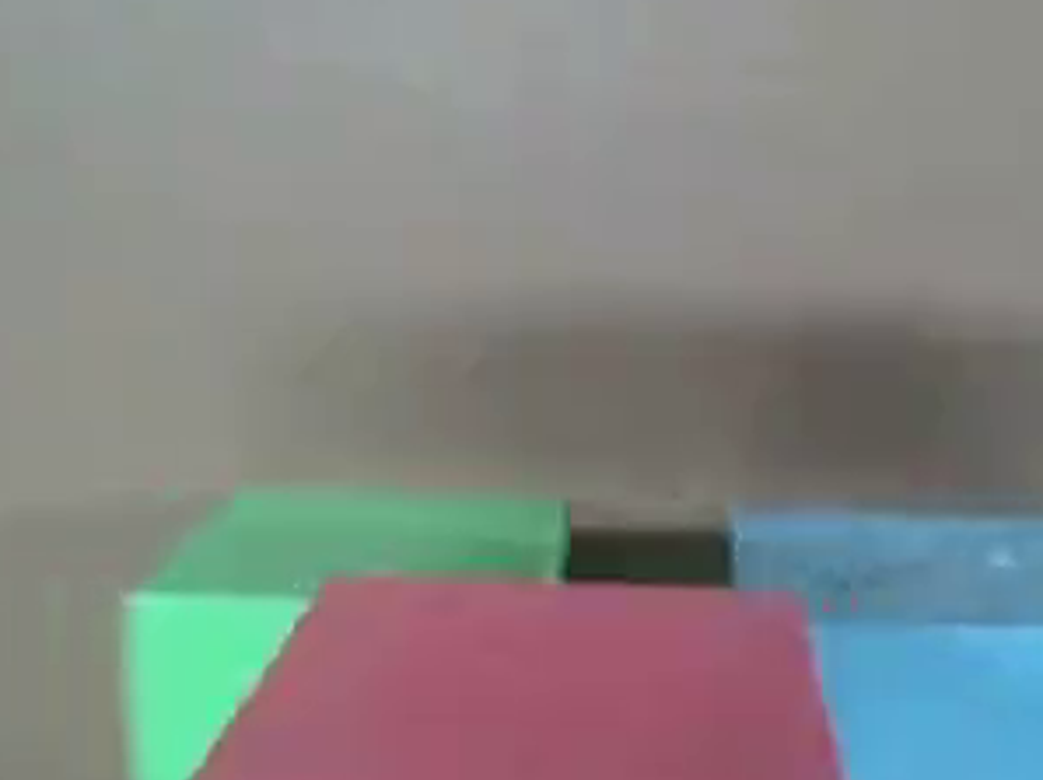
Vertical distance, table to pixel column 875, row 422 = 0cm
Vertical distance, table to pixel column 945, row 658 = 6cm
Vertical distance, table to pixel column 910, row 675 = 6cm
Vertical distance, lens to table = 25cm
